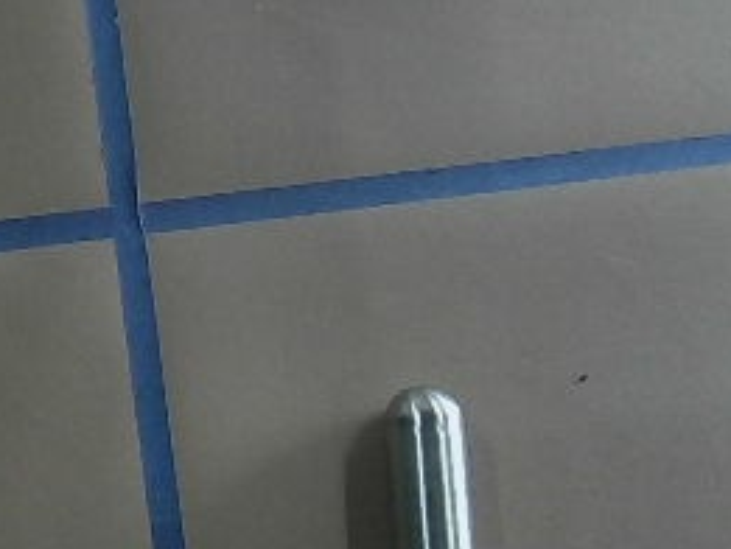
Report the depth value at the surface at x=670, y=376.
The surface at x=670, y=376 sits about 43.1 centimeters away.
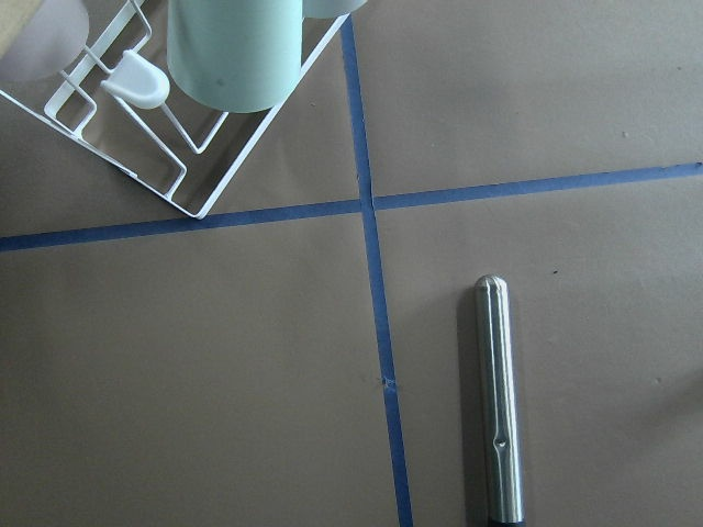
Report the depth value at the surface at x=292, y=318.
The surface at x=292, y=318 sits about 37.2 centimeters away.
